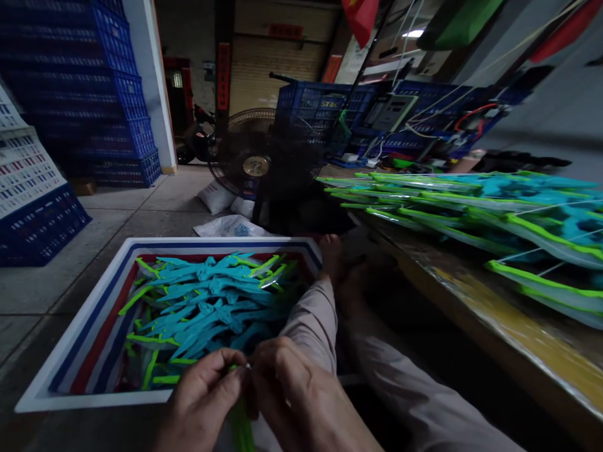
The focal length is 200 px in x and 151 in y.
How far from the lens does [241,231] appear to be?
1.175 m

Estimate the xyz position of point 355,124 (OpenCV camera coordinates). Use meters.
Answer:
(0.286, -0.797, 1.311)

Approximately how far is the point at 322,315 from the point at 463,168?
148.9 centimetres

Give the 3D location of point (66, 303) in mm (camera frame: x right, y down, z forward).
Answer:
(-1142, 527, 660)

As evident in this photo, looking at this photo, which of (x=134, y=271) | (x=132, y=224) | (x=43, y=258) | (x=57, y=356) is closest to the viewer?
(x=57, y=356)

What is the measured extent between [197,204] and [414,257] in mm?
1782

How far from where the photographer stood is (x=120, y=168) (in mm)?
1593

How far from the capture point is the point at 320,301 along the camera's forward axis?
1.929ft

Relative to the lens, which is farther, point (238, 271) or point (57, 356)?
point (238, 271)

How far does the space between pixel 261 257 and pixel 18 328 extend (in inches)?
47.25

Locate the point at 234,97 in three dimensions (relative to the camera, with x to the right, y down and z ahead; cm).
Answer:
(-148.2, -384.9, 413.4)

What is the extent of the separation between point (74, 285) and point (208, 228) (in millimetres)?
908

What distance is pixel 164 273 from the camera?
25.77 inches

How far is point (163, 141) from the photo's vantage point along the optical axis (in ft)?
6.157

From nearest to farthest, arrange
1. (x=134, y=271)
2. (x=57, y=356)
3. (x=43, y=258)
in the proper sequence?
(x=57, y=356), (x=134, y=271), (x=43, y=258)

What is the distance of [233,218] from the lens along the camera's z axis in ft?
4.457

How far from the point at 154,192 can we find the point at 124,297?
174.7 centimetres

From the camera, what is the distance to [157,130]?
175.4 cm

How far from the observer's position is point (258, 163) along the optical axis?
766mm

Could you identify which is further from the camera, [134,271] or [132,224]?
[132,224]

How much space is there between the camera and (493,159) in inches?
95.67

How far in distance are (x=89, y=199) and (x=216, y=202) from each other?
4.285ft

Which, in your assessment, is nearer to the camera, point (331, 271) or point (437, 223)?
point (437, 223)
